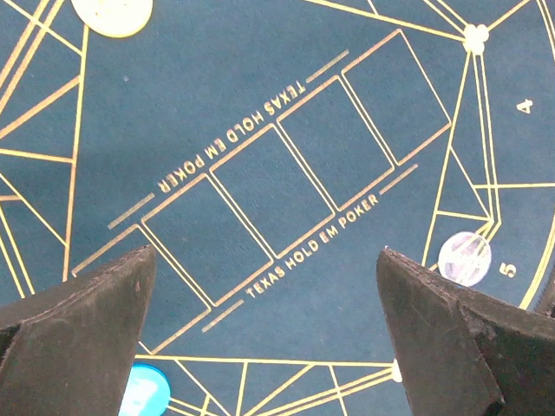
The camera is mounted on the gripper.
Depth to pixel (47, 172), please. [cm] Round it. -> 26
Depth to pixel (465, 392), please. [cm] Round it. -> 8
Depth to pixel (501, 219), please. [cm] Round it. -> 34
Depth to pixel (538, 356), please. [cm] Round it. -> 6
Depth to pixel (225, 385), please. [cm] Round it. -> 31
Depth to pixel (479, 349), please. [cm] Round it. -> 8
